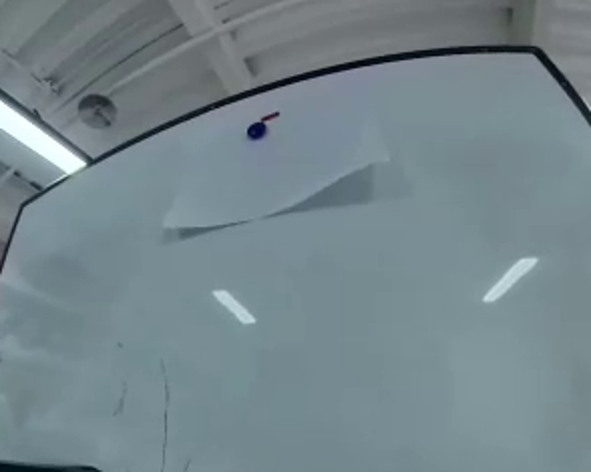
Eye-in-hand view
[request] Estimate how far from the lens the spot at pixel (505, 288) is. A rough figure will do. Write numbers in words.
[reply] Twenty-seven centimetres
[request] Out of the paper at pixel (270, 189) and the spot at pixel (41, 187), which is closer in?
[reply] The paper at pixel (270, 189)
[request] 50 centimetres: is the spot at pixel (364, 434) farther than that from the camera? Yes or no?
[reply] No
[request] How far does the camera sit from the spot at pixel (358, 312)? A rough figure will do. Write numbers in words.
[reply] Twenty-nine centimetres
